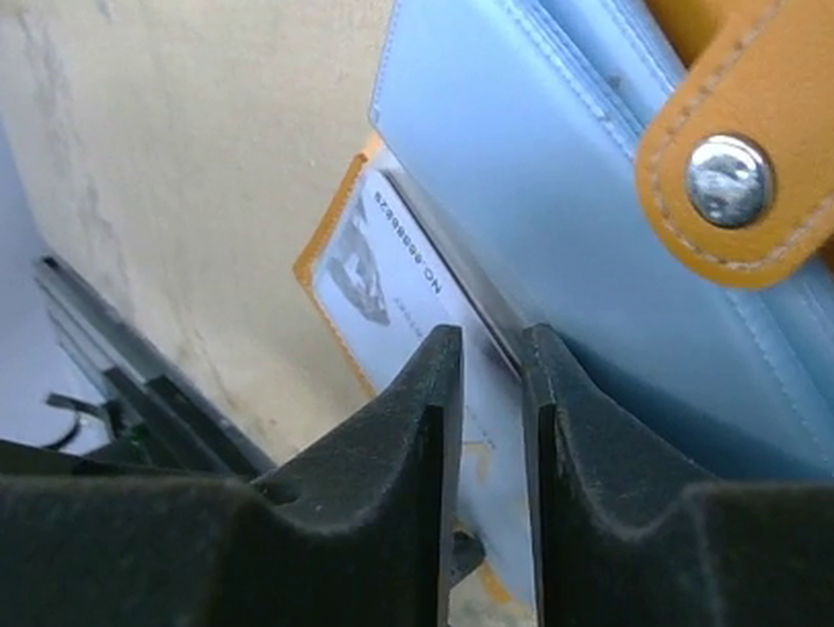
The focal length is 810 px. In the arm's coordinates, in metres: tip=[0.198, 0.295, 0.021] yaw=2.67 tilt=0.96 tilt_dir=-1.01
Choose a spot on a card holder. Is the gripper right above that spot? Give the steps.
Card holder: pixel (491, 107)
Where the gripper would land: (496, 341)
Error right in the picture ≈ 0.009 m
Error up in the picture ≈ 0.047 m
Picture right, in the arm's axes = (cos(yaw), sin(yaw)) = (cos(2.67), sin(2.67)) = (-0.891, 0.454)
Picture up, in the arm's axes = (-sin(yaw), cos(yaw)) = (-0.454, -0.891)
Move = error right * picture right + error up * picture up = 0.009 * (-0.891, 0.454) + 0.047 * (-0.454, -0.891) = (-0.029, -0.038) m
Goal = tip + move = (0.198, 0.295) + (-0.029, -0.038) = (0.169, 0.257) m
Distance to move = sqrt((-0.029)^2 + (-0.038)^2) = 0.048 m
Lined up (within 0.02 m)? 0.048 >= 0.02, so no
